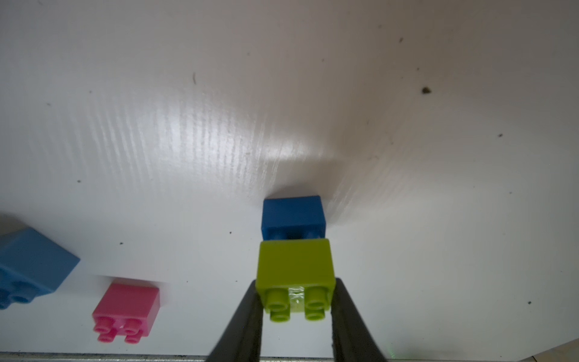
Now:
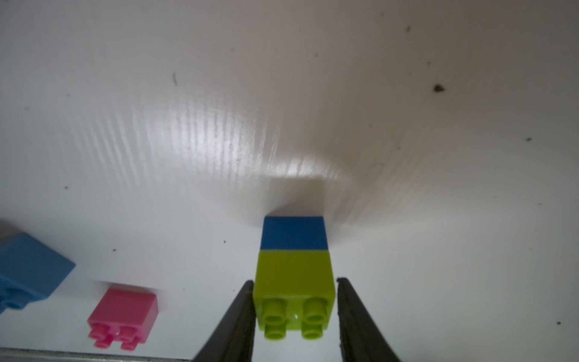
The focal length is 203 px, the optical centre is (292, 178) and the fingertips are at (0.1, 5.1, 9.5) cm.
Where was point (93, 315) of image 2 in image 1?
[97, 308]
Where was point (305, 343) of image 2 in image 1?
[308, 323]
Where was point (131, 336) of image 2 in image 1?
[136, 328]
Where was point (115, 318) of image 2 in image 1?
[119, 311]
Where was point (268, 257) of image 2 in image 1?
[270, 248]
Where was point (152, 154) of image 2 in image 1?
[167, 148]
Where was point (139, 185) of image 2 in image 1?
[151, 178]
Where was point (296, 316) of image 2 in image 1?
[298, 302]
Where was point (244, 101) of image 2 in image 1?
[256, 99]
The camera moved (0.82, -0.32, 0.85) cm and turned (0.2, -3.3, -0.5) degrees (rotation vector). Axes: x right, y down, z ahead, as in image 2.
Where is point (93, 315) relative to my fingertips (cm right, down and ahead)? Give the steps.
Match in image 1: (97, 308)
Lens distortion: small
Corrected for the turn = (97, 308) rotated by (-0.2, 3.3, 0.5) degrees = (117, 301)
Parallax in x = 117 - 93 = 24 px
Pixels from centre = 117 - 292 = -175 px
Depth = (focal length * move right - pixels from centre * move ahead) / parallax = (203 * 0.82 - (-175) * 0.85) / 24 = (166.46 - (-148.75)) / 24 = 315.21 / 24 = 13.1 cm
Right of the camera: about -12.9 cm
Down from the camera: about 8.2 cm
From the fingertips = (right, down, depth) - fingertips = (-12.9, 8.2, 13.1) - (0.1, 5.1, 9.5) = (-13.0, 3.1, 3.6) cm
Would closing now pinch that exact spot? no
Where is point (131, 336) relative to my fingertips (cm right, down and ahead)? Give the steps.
Match in image 1: (136, 328)
Lens distortion: small
Corrected for the turn = (136, 328) rotated by (-0.2, 3.3, 0.5) degrees = (152, 322)
Parallax in x = 152 - 131 = 21 px
Pixels from centre = 152 - 292 = -140 px
Depth = (focal length * move right - pixels from centre * move ahead) / parallax = (203 * 0.82 - (-140) * 0.85) / 21 = (166.46 - (-119)) / 21 = 285.46 / 21 = 13.6 cm
Right of the camera: about -10.8 cm
Down from the camera: about 9.9 cm
From the fingertips = (right, down, depth) - fingertips = (-10.8, 9.9, 13.6) - (0.1, 5.1, 9.5) = (-10.9, 4.8, 4.1) cm
Would closing now pinch that exact spot? no
